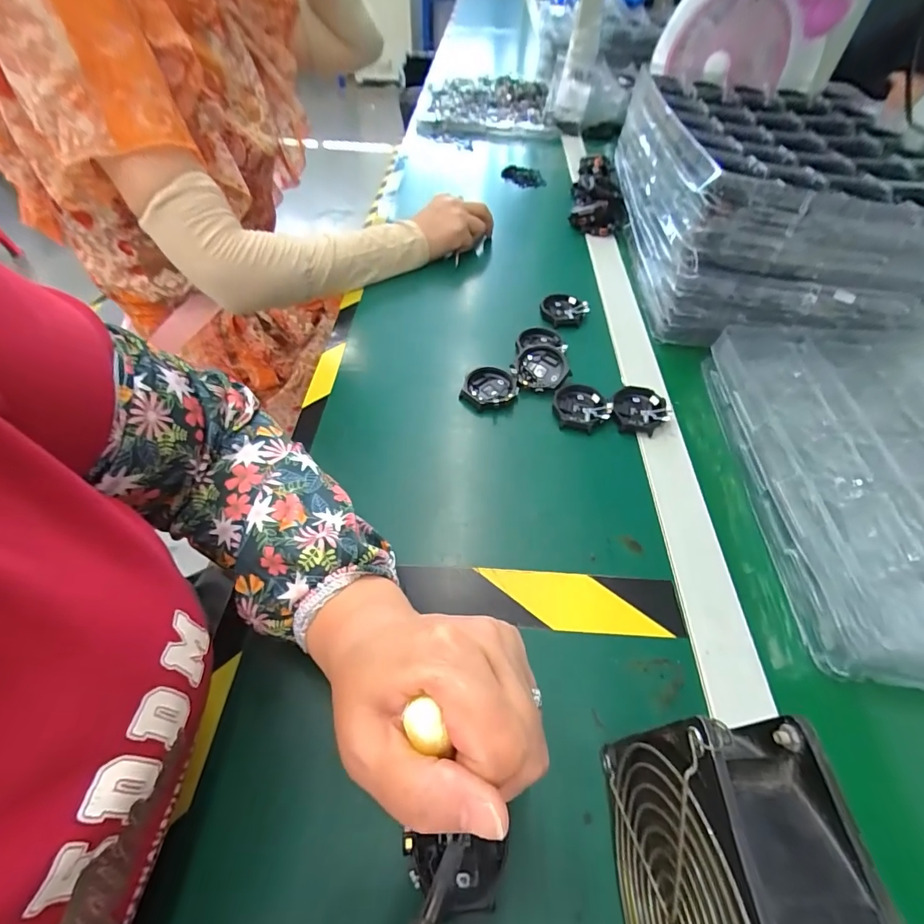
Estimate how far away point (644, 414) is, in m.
0.398
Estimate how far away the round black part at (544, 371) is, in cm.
43.2
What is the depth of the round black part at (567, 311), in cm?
51.4
